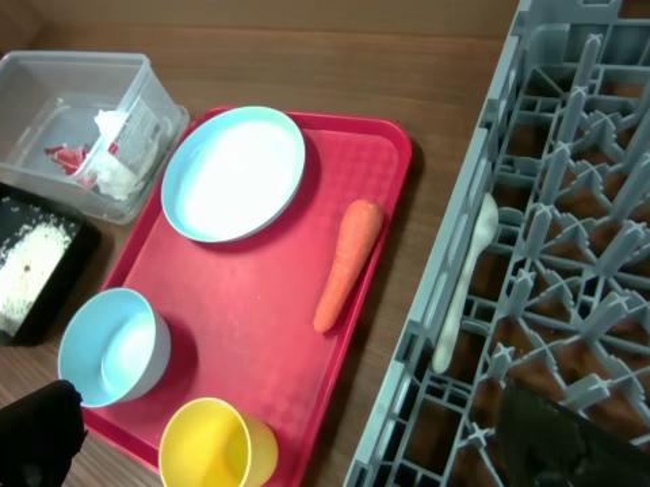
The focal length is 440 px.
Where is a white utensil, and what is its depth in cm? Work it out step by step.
Pixel: (486, 221)
Endpoints: (436, 372), (494, 200)
Apparent size = √((494 − 436)² + (372 − 200)²) = 182 px
Actual size ≈ 14.9 cm
Distance from the camera = focal length × actual size / apparent size = 440 × 14.9 / 182 = 36.0 cm
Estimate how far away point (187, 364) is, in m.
0.444
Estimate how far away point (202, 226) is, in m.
0.511
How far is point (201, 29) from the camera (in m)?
0.692
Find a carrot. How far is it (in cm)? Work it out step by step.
Pixel: (363, 217)
Endpoints: (321, 332), (369, 201)
Apparent size = √((369 − 321)² + (332 − 201)²) = 140 px
Actual size ≈ 12.8 cm
Distance from the camera = focal length × actual size / apparent size = 440 × 12.8 / 140 = 40.2 cm
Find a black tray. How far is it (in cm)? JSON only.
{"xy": [2, 209], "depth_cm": 66.7}
